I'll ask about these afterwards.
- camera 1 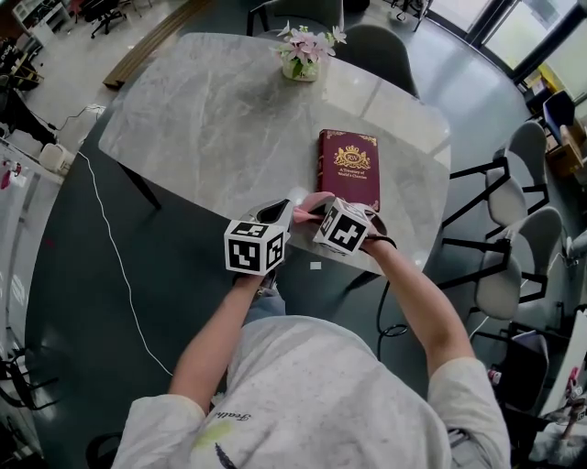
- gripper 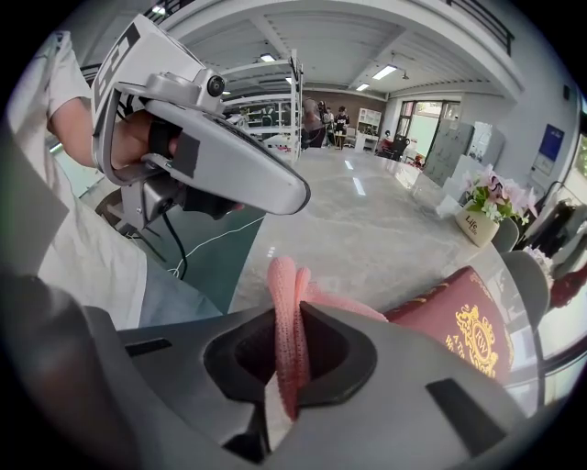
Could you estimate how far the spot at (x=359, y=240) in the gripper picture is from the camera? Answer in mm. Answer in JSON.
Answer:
{"answer_mm": 207}
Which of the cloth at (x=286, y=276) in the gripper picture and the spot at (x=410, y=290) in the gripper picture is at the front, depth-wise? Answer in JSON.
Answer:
{"answer": "cloth at (x=286, y=276) in the gripper picture"}
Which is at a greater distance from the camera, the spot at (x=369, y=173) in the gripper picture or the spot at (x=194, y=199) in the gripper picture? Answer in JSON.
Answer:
{"answer": "spot at (x=369, y=173) in the gripper picture"}
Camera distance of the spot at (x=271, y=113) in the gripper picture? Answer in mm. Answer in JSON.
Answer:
{"answer_mm": 3330}
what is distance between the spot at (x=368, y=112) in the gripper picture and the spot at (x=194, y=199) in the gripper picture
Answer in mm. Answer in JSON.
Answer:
{"answer_mm": 5906}
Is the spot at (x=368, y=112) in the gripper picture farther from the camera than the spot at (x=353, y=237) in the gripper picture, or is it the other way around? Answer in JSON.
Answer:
{"answer": "spot at (x=368, y=112) in the gripper picture"}
